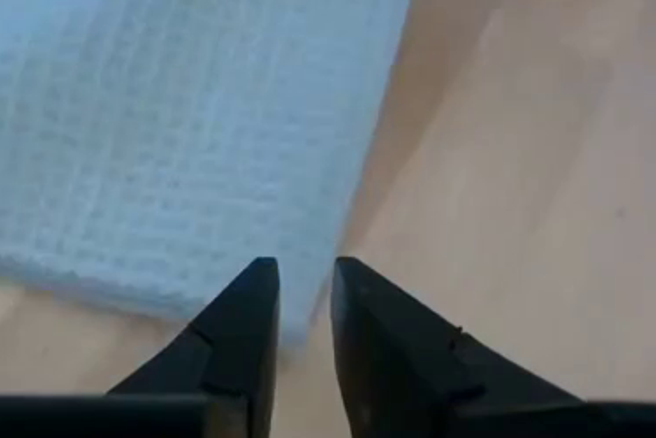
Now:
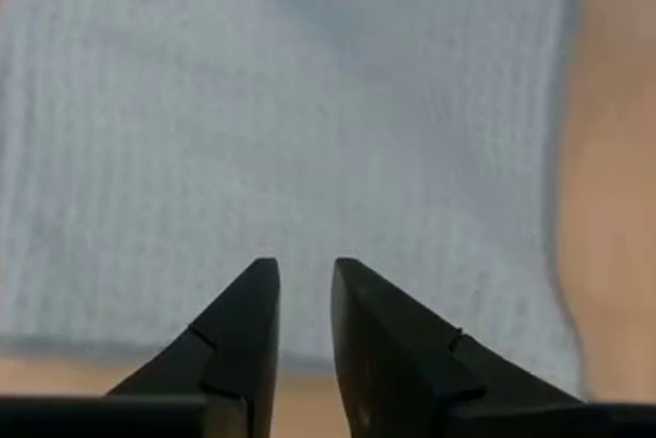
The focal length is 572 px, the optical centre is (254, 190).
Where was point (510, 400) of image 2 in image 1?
on the gripper
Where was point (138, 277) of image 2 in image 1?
hidden
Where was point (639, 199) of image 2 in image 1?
out of view
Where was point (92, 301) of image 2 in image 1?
hidden
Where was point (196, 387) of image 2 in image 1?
on the gripper
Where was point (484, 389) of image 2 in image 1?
on the gripper
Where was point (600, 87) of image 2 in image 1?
out of view
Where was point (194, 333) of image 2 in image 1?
on the gripper
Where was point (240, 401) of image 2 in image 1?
on the gripper
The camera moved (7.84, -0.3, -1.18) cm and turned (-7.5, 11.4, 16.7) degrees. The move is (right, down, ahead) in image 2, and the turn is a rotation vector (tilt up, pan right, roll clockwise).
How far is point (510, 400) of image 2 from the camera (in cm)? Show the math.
Same point in image 1: it moves with the camera, so can't triangulate
Depth by eye ≈ 5.7 cm
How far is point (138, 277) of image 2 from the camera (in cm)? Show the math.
Same point in image 1: hidden, so can't triangulate
Depth by eye ≈ 19.8 cm
